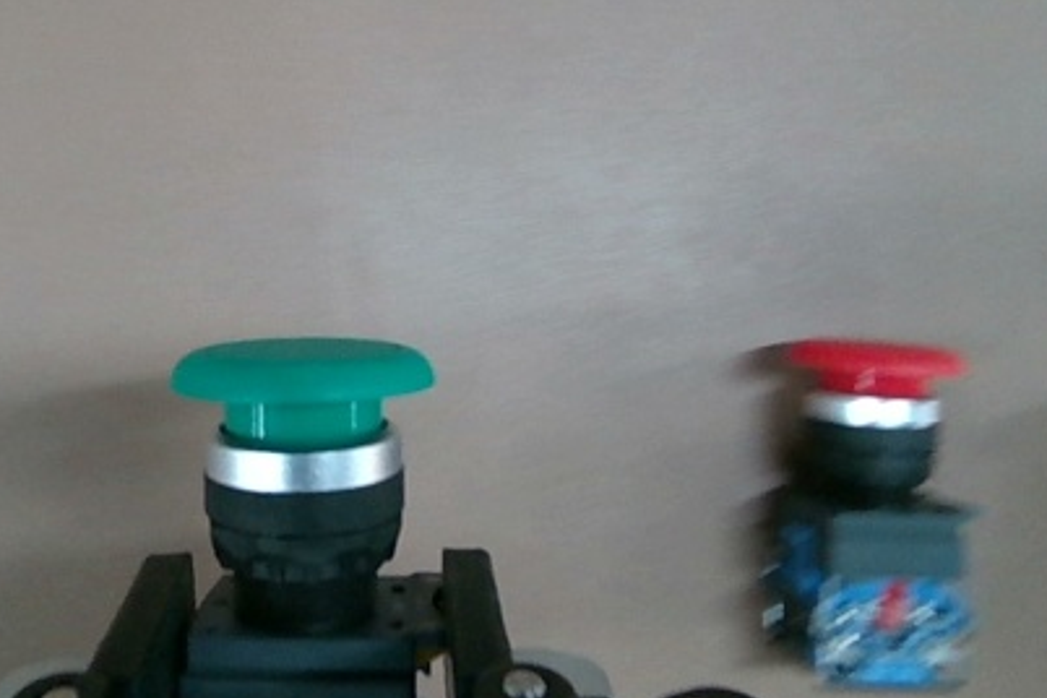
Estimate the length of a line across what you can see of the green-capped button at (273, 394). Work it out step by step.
Real size ~ 3.1 cm
Endpoints: (183, 394), (402, 394)
Apparent size = 402 - 183 = 219 px
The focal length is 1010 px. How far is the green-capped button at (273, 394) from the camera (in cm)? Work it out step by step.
Depth = focal length * real size / apparent size = 1010 * 3.1 / 219 = 14.3 cm
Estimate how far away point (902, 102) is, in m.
0.263
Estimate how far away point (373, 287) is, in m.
0.250
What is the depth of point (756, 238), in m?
0.258
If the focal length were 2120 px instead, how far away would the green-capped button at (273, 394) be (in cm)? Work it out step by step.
Depth = focal length * real size / apparent size = 2120 * 3.1 / 219 = 30.0 cm
